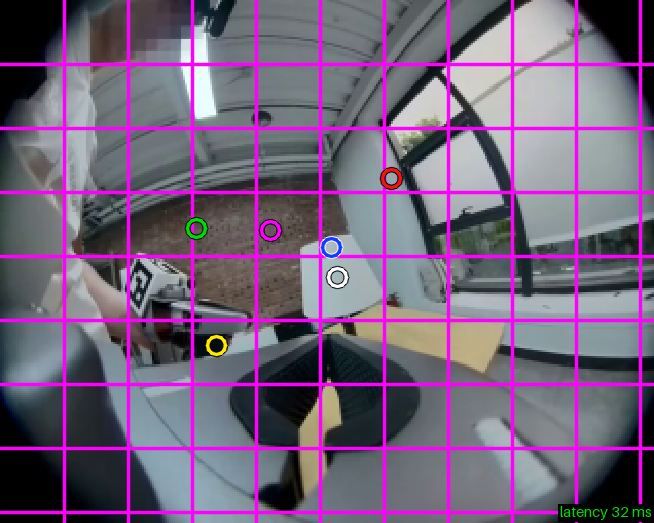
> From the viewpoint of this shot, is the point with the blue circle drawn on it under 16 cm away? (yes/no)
no
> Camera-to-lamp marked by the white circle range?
about 33 cm
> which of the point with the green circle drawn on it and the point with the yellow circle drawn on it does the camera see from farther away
the point with the green circle drawn on it
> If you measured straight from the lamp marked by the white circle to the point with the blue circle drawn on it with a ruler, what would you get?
about 7 cm
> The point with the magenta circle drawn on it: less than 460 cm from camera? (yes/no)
yes
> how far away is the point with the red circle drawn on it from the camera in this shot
about 148 cm
